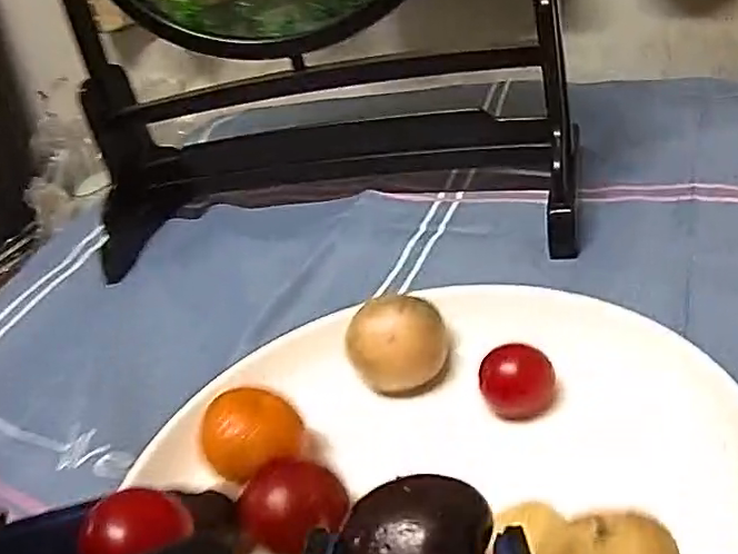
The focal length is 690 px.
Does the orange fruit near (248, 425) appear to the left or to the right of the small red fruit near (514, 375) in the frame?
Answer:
left
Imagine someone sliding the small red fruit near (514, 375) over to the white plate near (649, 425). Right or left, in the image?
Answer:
right
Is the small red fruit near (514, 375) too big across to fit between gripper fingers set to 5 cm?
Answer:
no
